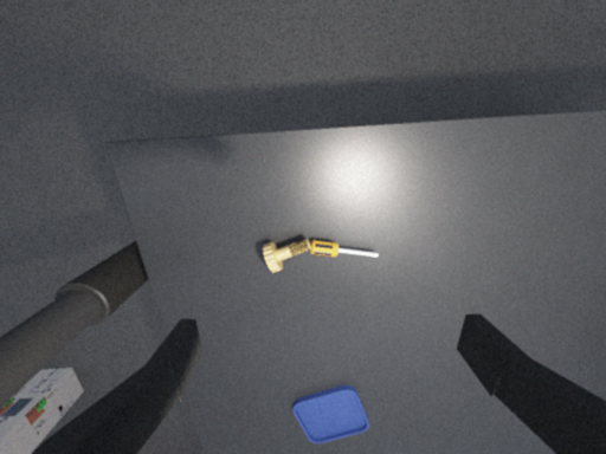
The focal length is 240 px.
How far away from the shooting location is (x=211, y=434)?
57.7cm

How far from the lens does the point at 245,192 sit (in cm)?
38.7

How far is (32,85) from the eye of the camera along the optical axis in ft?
3.438

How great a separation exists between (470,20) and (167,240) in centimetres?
140.2

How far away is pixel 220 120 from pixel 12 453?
1972 millimetres

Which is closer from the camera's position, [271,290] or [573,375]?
[271,290]

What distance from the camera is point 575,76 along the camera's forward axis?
1.086 m

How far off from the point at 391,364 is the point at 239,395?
33.6cm

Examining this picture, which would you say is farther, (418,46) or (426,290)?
(418,46)

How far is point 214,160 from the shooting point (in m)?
0.369

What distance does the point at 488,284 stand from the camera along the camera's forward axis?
0.455 m

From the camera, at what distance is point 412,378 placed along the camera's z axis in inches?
20.96

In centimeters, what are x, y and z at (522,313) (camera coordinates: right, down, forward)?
(43.2, 17.1, 48.0)

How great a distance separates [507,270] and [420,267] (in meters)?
0.161

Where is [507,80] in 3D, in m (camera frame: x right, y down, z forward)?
(0.907, -0.650, 1.085)

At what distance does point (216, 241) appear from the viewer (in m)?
0.414

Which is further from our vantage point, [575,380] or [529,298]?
[575,380]
